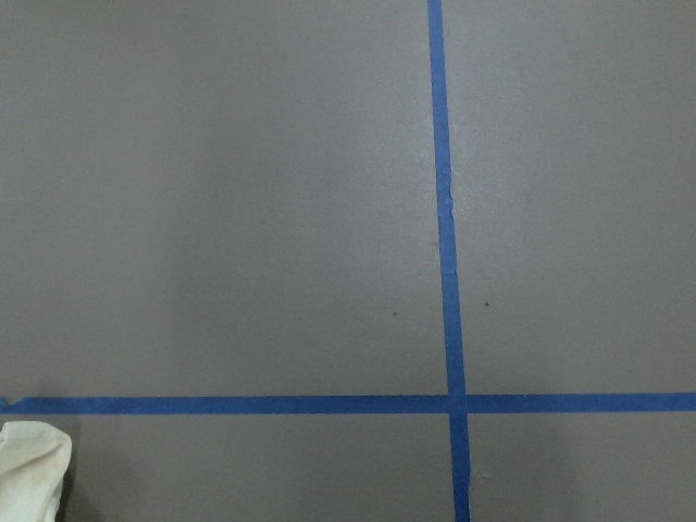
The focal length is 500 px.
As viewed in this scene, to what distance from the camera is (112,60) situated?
37.5cm

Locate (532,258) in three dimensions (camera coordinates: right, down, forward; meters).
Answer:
(0.111, -0.001, 0.306)

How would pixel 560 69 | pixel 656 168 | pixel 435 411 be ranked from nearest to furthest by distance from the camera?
1. pixel 435 411
2. pixel 656 168
3. pixel 560 69

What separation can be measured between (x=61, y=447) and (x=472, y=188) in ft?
0.95

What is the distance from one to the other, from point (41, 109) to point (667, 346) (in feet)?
1.45

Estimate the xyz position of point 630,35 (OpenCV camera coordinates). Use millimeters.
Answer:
(198, -158, 353)

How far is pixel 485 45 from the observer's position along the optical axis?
35.8 cm

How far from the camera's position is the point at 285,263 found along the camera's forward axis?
1.037 ft

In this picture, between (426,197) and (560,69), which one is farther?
(560,69)

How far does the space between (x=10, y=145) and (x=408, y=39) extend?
29.5 cm

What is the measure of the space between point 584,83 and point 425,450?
263 mm

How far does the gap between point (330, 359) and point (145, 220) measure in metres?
0.15

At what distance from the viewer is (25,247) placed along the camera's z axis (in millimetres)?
331

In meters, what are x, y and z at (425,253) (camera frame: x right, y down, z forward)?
(0.047, -0.003, 0.312)

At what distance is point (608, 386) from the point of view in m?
0.28

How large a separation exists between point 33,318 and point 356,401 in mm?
209

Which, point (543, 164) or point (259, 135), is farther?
point (259, 135)

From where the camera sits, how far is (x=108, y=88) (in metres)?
0.37

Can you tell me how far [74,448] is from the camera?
289 millimetres

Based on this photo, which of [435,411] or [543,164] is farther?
[543,164]

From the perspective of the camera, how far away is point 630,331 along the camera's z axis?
0.29 meters

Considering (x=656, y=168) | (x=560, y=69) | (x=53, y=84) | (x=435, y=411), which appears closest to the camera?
(x=435, y=411)

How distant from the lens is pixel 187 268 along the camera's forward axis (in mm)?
319
